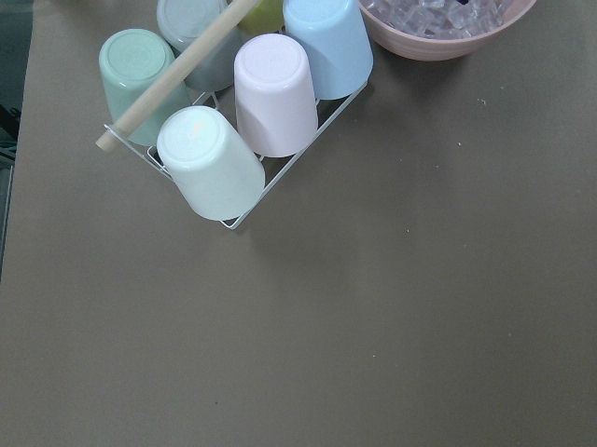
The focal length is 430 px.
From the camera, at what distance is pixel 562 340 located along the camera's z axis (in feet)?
1.42

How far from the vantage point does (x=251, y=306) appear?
18.24 inches

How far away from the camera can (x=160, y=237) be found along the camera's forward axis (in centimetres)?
48.5

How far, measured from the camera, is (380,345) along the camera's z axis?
1.460 ft

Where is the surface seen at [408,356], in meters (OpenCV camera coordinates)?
(0.111, 0.133, 0.441)

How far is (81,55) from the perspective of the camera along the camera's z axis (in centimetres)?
53.2

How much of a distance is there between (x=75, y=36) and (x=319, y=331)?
46.6 centimetres

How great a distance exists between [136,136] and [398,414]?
36.8 centimetres

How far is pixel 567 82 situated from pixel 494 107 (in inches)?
3.32

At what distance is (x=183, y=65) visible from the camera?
1.074 feet

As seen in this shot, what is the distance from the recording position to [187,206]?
488mm

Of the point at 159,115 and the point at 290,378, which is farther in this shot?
the point at 290,378

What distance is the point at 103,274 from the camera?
48.3cm

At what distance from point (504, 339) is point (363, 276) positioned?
15.3 centimetres

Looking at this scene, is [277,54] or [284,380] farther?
[284,380]

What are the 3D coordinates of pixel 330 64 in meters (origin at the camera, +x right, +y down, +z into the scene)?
(0.027, -0.138, 0.371)

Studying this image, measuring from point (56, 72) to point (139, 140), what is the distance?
0.23m

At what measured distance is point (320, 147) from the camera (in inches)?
19.14

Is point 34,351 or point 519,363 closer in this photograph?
point 519,363

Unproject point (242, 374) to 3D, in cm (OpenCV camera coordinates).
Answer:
(-5.8, 15.5, 45.2)

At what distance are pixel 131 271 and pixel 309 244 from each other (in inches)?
7.83

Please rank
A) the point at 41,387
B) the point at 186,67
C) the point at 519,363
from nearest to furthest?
the point at 186,67 → the point at 519,363 → the point at 41,387

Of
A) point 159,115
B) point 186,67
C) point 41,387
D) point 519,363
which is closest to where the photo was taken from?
point 186,67
